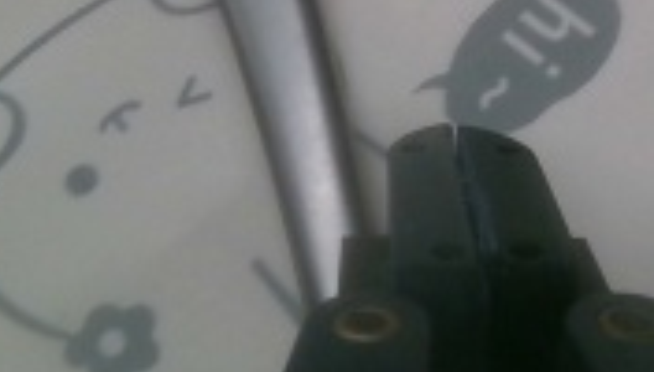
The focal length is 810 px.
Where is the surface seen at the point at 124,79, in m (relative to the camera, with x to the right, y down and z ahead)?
(-0.030, -0.016, 0.121)

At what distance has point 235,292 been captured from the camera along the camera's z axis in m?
0.11

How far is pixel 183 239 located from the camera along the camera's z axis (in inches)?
4.52

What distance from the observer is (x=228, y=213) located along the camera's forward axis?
0.378 ft

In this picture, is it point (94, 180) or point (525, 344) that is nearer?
point (525, 344)

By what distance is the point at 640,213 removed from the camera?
0.11 m

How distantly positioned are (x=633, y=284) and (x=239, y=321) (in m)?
0.05

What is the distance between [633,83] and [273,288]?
60 millimetres

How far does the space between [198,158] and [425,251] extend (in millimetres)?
58

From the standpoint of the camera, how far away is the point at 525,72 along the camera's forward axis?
0.12 m

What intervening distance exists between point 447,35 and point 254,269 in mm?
45

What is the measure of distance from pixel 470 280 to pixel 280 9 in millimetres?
66

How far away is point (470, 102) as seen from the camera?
117mm

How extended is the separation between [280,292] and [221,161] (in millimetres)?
21

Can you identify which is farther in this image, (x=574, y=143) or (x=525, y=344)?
(x=574, y=143)

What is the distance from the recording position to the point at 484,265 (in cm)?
6.6

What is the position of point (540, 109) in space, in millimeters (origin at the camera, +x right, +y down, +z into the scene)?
(31, -11, 117)

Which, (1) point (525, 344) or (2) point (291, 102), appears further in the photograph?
(2) point (291, 102)

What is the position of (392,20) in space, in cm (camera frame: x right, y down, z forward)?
(1.0, -2.5, 12.1)

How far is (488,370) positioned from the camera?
0.217 feet

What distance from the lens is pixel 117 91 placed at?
120mm
